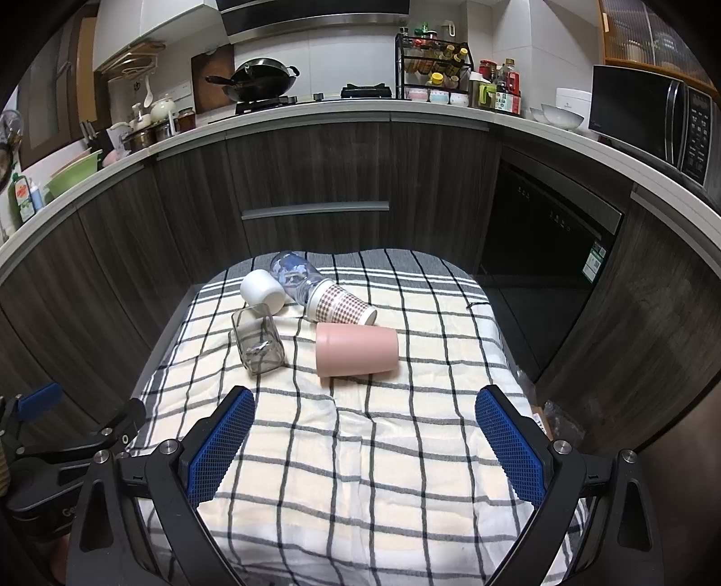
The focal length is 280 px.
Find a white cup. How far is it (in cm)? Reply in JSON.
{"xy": [259, 287], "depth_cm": 43.8}
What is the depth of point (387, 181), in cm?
92.6
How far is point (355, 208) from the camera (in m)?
0.998
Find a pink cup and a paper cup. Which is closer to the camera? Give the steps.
Pink cup: at (346, 349), depth ≈ 34.2 cm
Paper cup: at (331, 304), depth ≈ 40.9 cm
Comparison: 34.2 < 40.9
Answer: pink cup
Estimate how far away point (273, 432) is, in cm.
31.3
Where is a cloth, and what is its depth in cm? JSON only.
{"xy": [374, 479], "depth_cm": 27.0}
